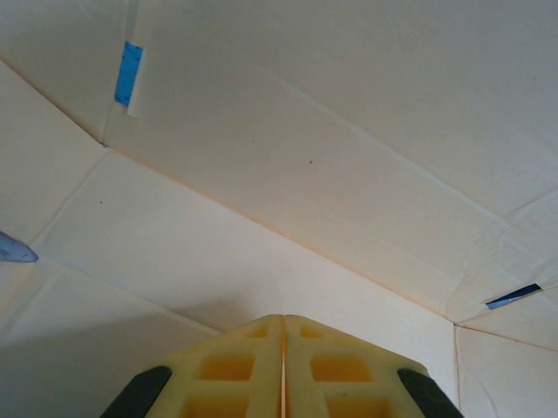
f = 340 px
> camera distance: the spot at pixel <58, 200> less than the spot at pixel <187, 356>?
No.
> What's the range from the camera to the spot at pixel <85, 153>? Tell me briefly.
4.0 inches.
> Let me know the depth of the spot at pixel <222, 379>. Tell me briefly.
Close to 2.8 inches.
> The spot at pixel <185, 234> is how far from the camera? Tell me briefly.
Somewhere near 4.2 inches.
> Measure the straight-line distance from the spot at pixel <58, 200> to the spot at pixel <159, 169>. Tell me briefly.
Approximately 1.2 inches.
> what depth is the spot at pixel <159, 169> at
Tell me briefly.
4.4 inches, roughly.
